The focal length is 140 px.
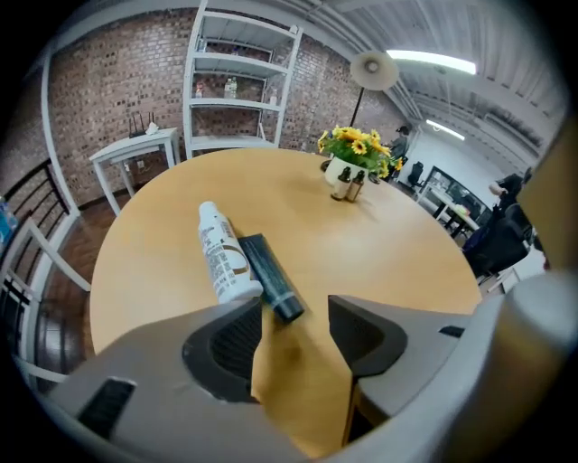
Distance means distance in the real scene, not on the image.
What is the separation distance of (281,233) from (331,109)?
118.77 inches

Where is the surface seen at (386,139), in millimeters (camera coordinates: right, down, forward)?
(2948, -2781, 3351)

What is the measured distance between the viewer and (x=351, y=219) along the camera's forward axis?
27.4 cm

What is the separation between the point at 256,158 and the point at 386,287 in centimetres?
51.5

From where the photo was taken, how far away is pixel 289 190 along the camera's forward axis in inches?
12.27

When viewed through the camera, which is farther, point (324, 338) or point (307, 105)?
point (307, 105)

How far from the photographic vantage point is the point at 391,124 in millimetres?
3003

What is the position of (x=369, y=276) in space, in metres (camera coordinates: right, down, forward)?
(0.110, 0.069, 0.173)

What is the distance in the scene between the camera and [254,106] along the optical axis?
1.059 m

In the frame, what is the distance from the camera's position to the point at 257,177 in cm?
33.1

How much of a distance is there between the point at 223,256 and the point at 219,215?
66mm

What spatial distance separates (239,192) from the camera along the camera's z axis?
0.265 meters

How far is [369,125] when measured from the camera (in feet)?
8.872

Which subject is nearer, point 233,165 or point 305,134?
point 233,165

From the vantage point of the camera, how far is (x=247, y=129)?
170.0cm

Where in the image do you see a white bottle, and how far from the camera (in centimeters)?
(220, 253), 11.5 centimeters

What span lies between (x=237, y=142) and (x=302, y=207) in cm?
151.6

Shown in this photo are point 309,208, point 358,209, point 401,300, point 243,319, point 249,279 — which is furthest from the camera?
point 358,209
